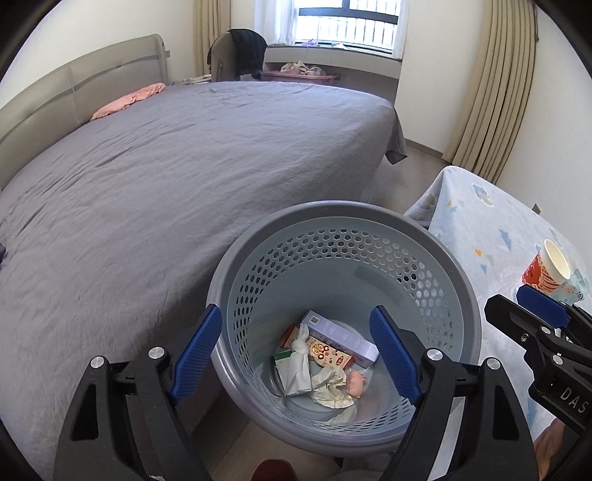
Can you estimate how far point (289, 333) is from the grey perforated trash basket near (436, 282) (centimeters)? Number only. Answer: 27.1
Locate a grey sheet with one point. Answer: (167, 167)
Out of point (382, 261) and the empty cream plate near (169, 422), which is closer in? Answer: not visible
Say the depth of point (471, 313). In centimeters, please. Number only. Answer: 16.9
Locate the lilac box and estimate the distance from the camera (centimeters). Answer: (344, 337), 36.9 cm
